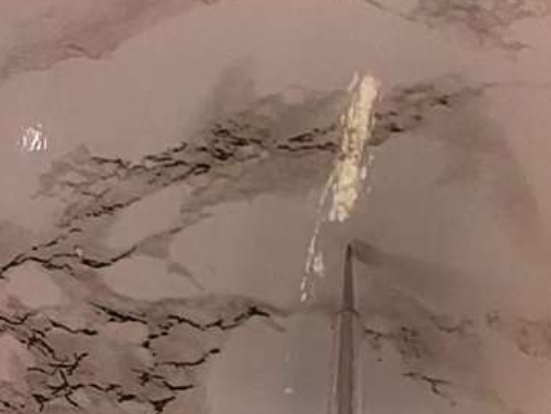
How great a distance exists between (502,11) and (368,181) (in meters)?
0.065

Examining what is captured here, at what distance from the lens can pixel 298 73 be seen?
0.145 m

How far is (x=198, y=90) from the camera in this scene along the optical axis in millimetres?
149

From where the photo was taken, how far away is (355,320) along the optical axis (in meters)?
0.137

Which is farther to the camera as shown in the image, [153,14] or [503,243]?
[153,14]

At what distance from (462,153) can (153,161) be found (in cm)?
8.5

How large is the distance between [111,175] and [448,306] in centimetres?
10.1

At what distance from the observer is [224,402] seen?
0.140m

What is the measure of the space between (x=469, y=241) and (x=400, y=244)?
0.062 ft

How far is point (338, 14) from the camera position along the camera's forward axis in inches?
5.70

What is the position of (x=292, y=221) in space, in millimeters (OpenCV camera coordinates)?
(5, 4, 142)

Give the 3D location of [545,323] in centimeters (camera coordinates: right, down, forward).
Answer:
(7.3, 3.1, 12.9)

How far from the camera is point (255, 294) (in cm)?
14.2

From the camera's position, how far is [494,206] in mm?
134

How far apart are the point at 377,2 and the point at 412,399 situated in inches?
4.38

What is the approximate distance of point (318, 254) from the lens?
14.0cm

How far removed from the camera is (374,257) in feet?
0.452

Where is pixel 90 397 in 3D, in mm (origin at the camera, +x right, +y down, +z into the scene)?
(-57, 56, 147)

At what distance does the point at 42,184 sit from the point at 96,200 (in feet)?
0.067

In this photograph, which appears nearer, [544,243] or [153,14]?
[544,243]
